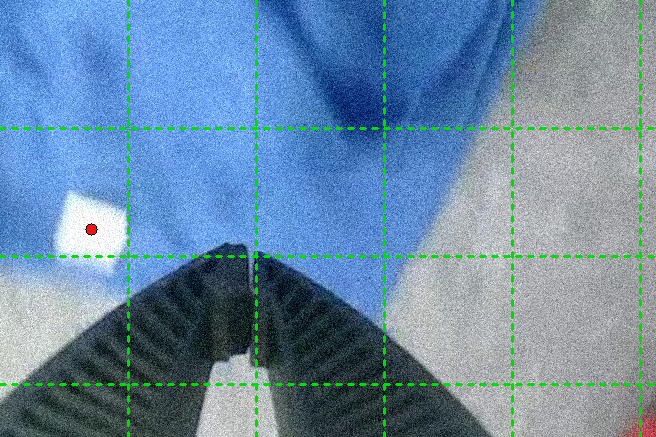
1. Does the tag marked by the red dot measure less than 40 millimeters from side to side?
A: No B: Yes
B
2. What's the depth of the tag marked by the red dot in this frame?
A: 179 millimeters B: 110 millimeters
A
